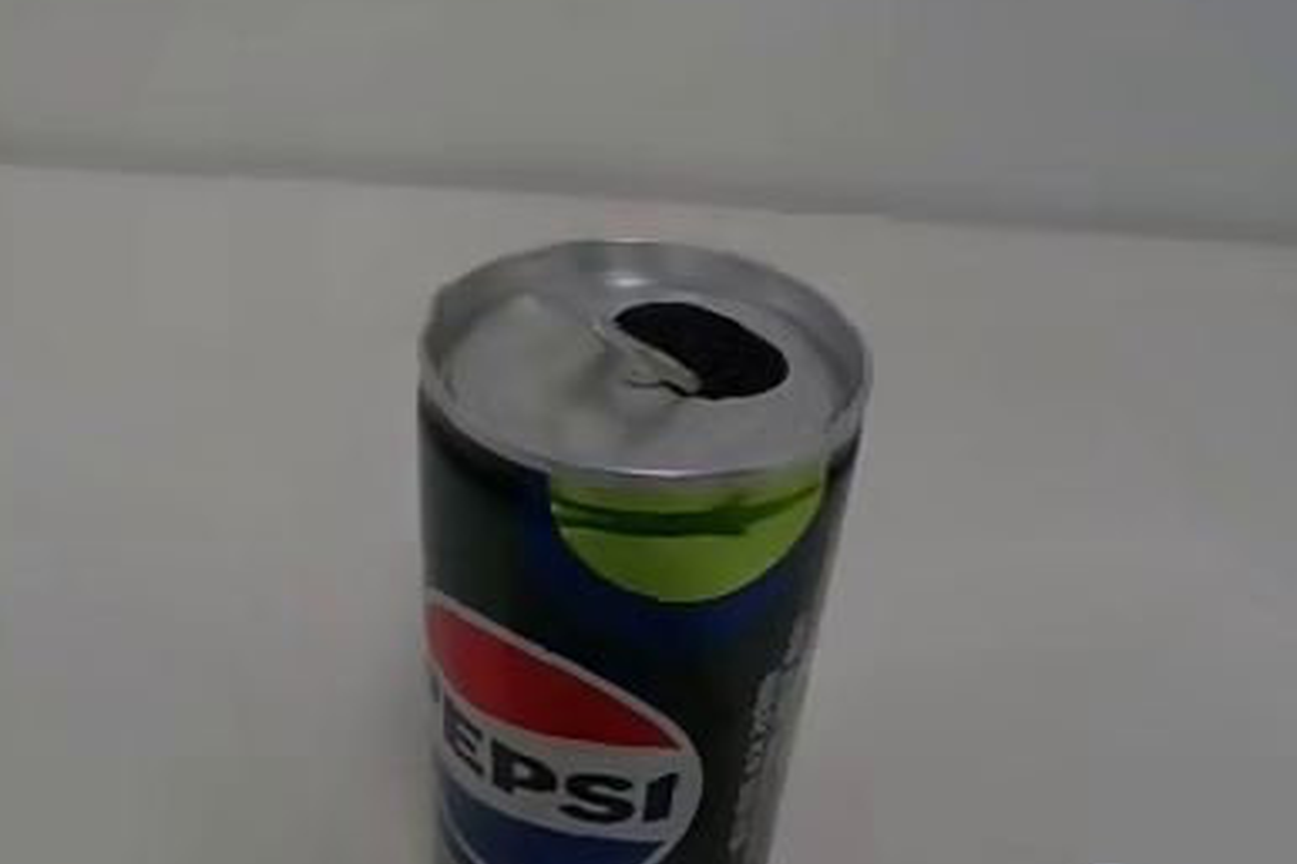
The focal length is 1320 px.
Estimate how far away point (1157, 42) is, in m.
0.389
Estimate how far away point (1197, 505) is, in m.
0.308
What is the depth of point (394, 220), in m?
0.412
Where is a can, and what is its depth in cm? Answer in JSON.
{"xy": [640, 633], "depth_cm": 14.5}
